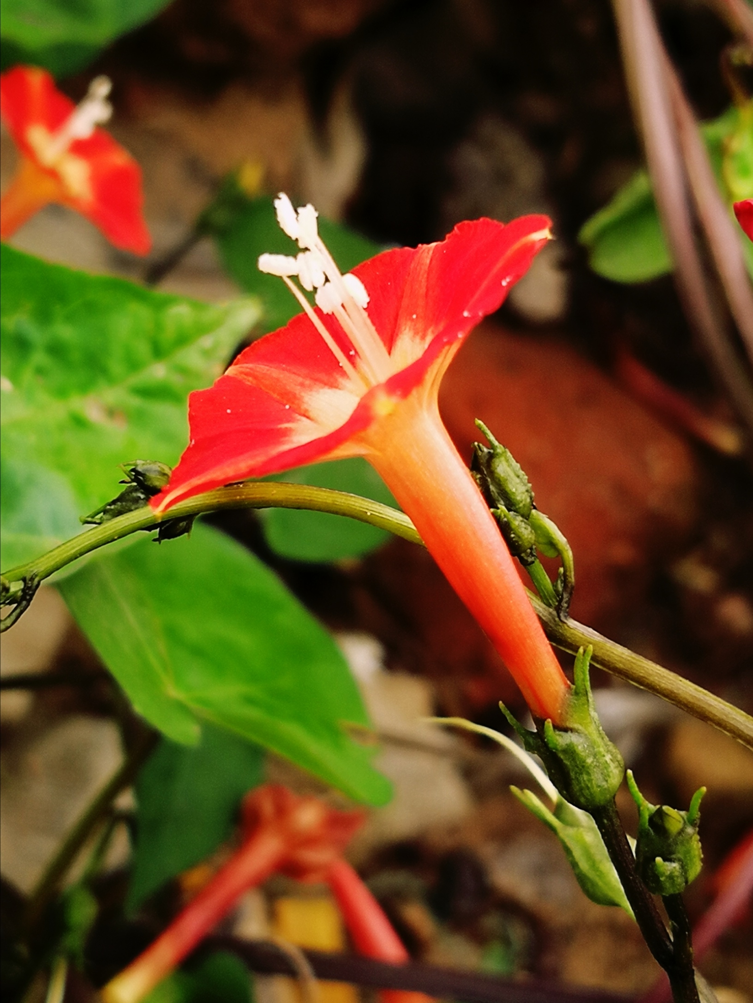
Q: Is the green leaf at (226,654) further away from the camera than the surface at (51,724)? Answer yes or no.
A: no
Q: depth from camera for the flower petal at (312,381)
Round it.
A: around 7 cm
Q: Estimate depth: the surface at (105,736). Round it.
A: around 13 cm
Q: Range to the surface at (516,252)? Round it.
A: around 6 cm
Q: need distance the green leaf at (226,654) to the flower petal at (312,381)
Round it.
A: around 4 cm
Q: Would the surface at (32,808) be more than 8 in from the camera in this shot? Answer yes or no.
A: no
